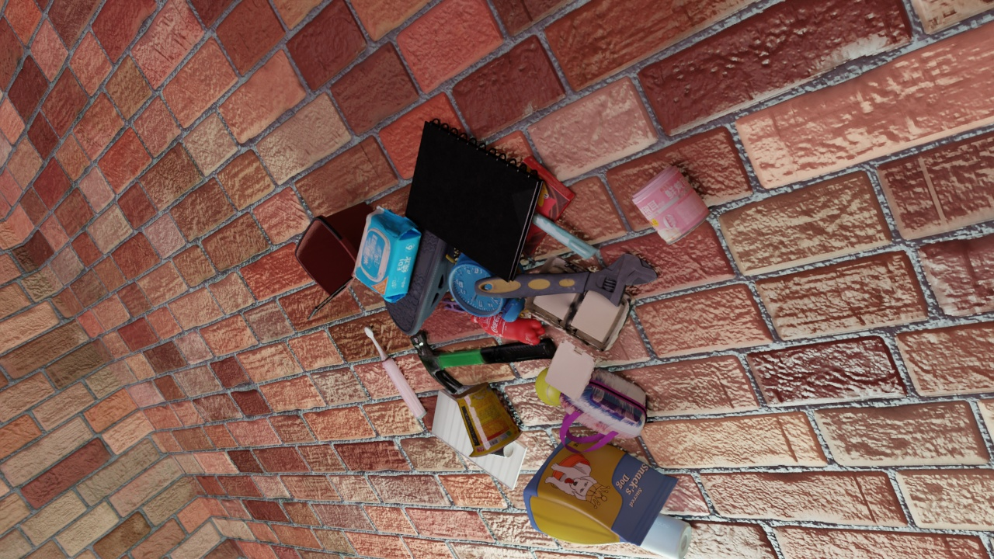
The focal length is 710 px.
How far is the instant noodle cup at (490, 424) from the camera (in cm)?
130.8
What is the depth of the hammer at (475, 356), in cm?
126.9
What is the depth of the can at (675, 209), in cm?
88.0
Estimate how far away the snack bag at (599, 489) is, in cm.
116.1
